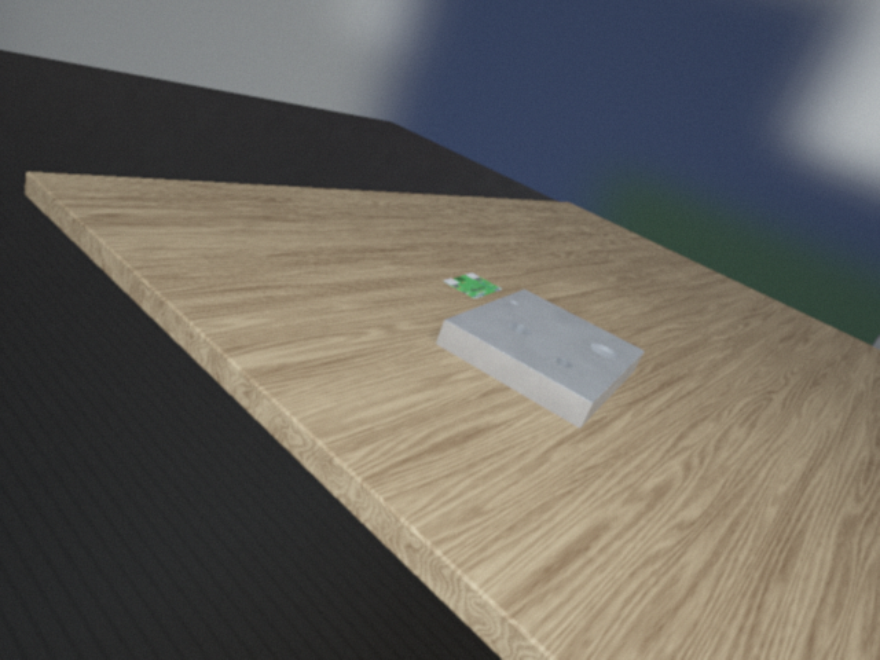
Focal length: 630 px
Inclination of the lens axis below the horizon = 23 degrees
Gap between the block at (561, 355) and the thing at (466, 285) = 4cm
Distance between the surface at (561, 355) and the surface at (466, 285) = 23cm
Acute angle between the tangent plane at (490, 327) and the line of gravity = 90 degrees
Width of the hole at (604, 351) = 3cm
